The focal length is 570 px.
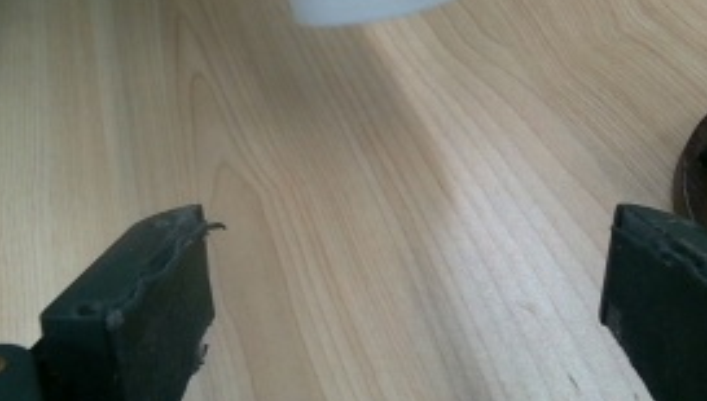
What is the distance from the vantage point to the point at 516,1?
25.8 centimetres

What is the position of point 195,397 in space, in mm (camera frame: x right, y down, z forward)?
(-50, 63, 178)

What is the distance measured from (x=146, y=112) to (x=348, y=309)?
0.137 meters

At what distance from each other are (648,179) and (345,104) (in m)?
0.120

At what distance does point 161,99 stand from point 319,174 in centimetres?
9.1

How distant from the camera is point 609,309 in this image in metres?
0.097

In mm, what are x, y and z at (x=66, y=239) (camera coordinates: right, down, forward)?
(-113, 15, 222)

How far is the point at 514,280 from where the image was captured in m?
0.183

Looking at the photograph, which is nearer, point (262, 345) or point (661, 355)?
point (661, 355)

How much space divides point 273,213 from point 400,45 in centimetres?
9.9

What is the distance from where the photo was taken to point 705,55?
0.733 feet

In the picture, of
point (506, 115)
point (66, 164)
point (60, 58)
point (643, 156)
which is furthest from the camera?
point (60, 58)

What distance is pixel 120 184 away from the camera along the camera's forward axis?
0.233 m

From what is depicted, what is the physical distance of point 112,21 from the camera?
298 millimetres

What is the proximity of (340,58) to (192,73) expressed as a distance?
0.070 m

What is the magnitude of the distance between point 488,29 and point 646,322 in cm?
19.1

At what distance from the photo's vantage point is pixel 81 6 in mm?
310

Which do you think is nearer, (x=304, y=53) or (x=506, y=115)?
(x=506, y=115)

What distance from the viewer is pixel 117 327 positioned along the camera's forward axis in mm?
65

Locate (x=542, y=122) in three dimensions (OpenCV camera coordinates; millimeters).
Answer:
(73, -30, 217)

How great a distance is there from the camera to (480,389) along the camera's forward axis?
0.166 metres

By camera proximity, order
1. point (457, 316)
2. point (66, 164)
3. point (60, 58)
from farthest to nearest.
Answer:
point (60, 58), point (66, 164), point (457, 316)

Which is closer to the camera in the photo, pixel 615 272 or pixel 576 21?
pixel 615 272
